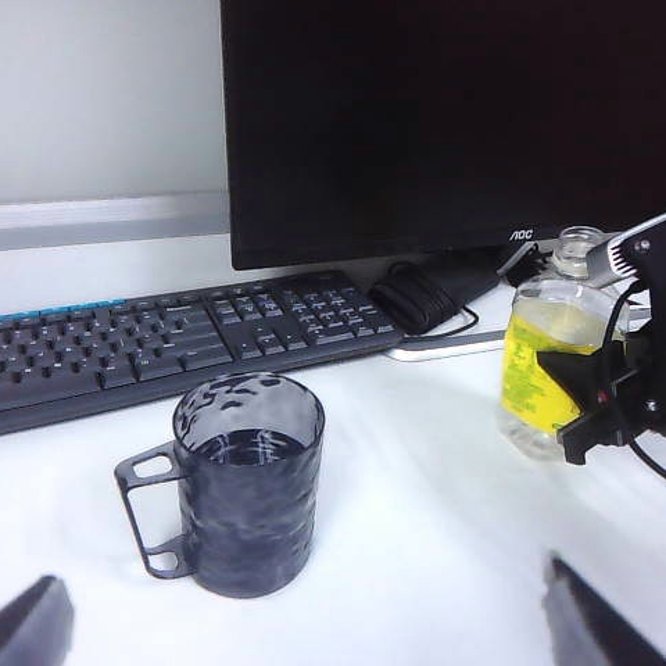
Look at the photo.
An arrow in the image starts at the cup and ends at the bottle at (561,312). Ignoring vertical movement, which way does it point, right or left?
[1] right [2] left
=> 1
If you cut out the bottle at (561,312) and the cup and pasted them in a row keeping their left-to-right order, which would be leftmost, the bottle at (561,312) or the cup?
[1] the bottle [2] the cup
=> 2
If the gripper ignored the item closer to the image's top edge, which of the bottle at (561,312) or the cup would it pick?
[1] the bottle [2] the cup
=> 2
